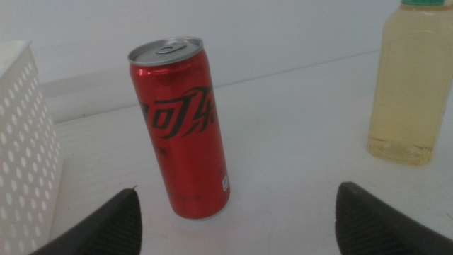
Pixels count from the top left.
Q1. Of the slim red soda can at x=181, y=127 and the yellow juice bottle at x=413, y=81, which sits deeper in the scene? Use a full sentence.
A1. Given the slim red soda can at x=181, y=127 and the yellow juice bottle at x=413, y=81, the farther one from the lens is the yellow juice bottle.

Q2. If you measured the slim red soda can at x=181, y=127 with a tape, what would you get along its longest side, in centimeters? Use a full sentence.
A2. The real-world length of the slim red soda can at x=181, y=127 comes to approximately 15.0cm.

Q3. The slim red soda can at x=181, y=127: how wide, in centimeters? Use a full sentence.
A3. The slim red soda can at x=181, y=127 is approximately 5.1cm in width.

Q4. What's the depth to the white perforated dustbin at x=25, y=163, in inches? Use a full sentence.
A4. The distance between the lens and the white perforated dustbin at x=25, y=163 is 10.5in.

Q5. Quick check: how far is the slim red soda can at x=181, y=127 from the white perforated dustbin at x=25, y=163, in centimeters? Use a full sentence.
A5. The Euclidean distance from the slim red soda can at x=181, y=127 to the white perforated dustbin at x=25, y=163 measures 14.8cm.

